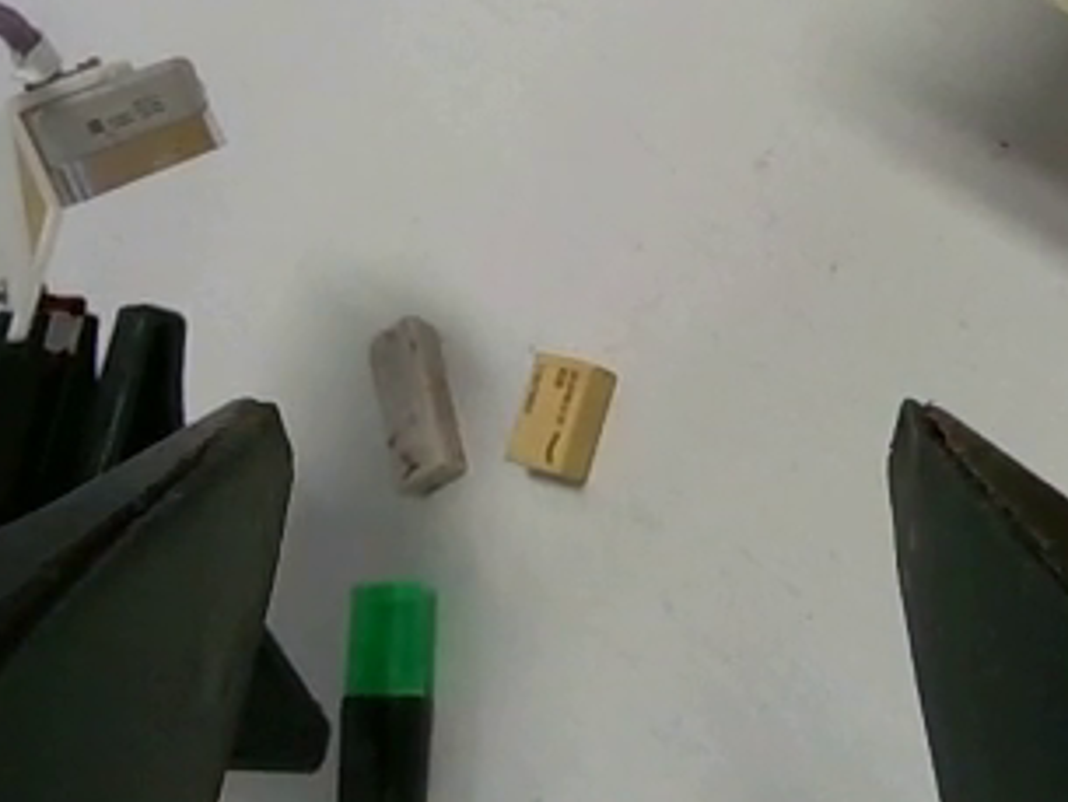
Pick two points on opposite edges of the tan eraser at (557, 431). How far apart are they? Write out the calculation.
Actual span ~ 3.3 cm
Endpoints: (543, 475), (580, 362)
Span in the image = sqrt((580 - 543)**2 + (475 - 362)**2) = 119 px
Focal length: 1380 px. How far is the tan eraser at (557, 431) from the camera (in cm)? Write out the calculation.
Depth = focal length * actual span / span in the image = 1380 * 3.3 / 119 = 38.3 cm
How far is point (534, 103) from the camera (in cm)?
44.6
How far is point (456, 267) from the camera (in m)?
0.442
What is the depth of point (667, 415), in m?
0.374
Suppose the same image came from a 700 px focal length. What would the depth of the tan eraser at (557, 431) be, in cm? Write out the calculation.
Depth = focal length * actual span / span in the image = 700 * 3.3 / 119 = 19.4 cm
